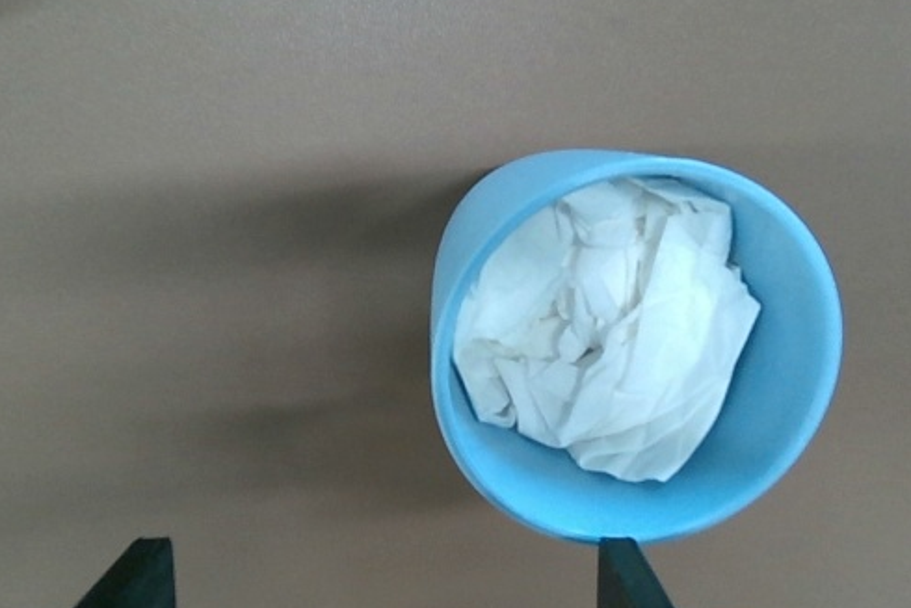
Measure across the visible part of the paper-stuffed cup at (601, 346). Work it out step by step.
Actual span ≈ 7.9 cm
Endpoints: (432, 346), (841, 346)
Span in the image = 841 - 432 = 409 px
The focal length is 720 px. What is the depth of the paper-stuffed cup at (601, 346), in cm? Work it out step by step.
Depth = focal length · actual span / span in the image = 720 · 7.9 / 409 = 13.9 cm
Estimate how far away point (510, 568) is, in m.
0.268
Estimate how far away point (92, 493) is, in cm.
24.6
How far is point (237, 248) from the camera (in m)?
0.228
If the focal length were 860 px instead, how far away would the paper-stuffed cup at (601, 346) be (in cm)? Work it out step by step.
Depth = focal length · actual span / span in the image = 860 · 7.9 / 409 = 16.6 cm
